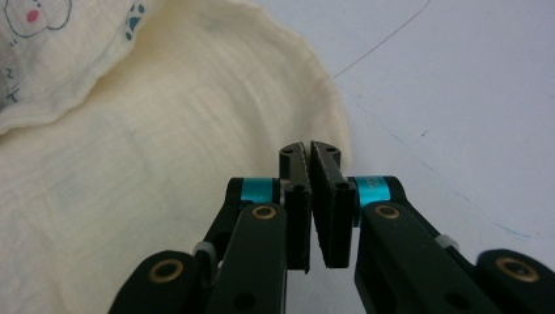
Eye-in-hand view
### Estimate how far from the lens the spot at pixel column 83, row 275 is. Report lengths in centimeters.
About 12.1 cm.

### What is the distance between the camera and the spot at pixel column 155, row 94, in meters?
About 0.156 m.

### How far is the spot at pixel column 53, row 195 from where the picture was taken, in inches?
About 5.3 in.

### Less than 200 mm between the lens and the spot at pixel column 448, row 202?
Yes.

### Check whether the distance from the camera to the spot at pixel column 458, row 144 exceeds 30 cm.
No.

